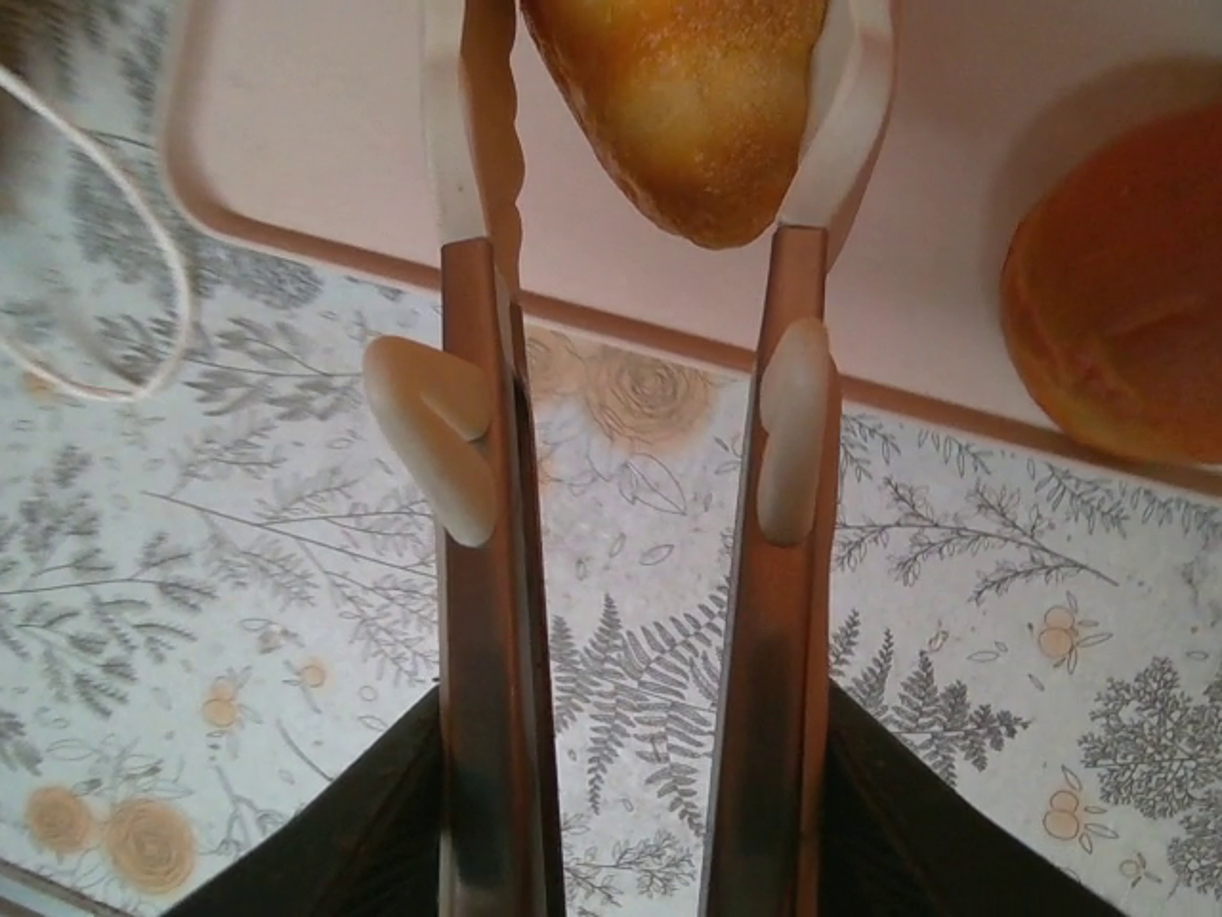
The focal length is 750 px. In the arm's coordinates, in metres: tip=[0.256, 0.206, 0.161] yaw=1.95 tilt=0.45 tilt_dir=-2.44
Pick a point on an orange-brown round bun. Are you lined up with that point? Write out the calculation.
Orange-brown round bun: at (1114, 266)
Where the gripper would land: (694, 544)
Error right in the picture ≈ 0.105 m
Error up in the picture ≈ 0.077 m
Picture right, in the arm's axes = (cos(yaw), sin(yaw)) = (cos(1.95), sin(1.95)) = (-0.370, 0.929)
Picture up, in the arm's axes = (-sin(yaw), cos(yaw)) = (-0.929, -0.370)
Move = error right × picture right + error up × picture up = 0.105 × (-0.370, 0.929) + 0.077 × (-0.929, -0.370) = (-0.110, 0.069) m
Goal = tip + move = (0.256, 0.206) + (-0.110, 0.069) = (0.146, 0.275) m
Length of the move = √((-0.110)² + 0.069²) = 0.130 m
Lined up (within 0.02 m)? 0.130 ≥ 0.02, so no
